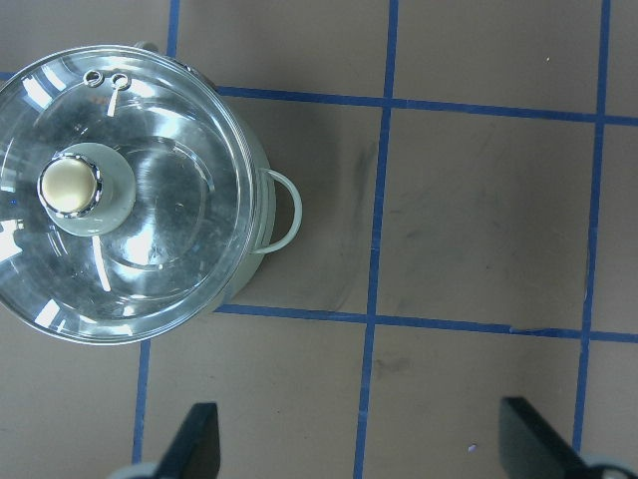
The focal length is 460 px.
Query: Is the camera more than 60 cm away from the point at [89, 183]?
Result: Nope
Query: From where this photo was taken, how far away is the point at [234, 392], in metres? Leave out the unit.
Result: 0.503
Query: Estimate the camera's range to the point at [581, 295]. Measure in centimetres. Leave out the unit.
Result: 50.3
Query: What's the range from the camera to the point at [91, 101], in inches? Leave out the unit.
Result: 15.9
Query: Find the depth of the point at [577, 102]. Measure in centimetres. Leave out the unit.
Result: 50.3
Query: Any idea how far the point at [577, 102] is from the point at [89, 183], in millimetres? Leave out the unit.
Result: 489
